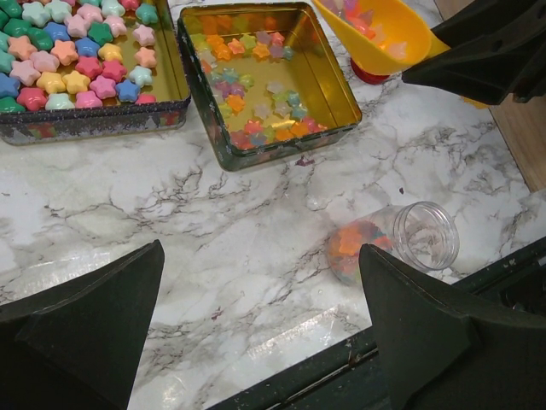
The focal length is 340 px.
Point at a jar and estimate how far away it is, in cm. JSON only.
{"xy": [418, 232], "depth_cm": 28.6}
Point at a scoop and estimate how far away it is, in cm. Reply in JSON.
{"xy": [401, 21], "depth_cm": 27.3}
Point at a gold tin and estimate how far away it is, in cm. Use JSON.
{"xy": [313, 74], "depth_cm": 43.9}
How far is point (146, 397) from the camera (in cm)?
29.0
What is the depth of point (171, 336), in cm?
30.9
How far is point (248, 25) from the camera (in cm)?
41.1
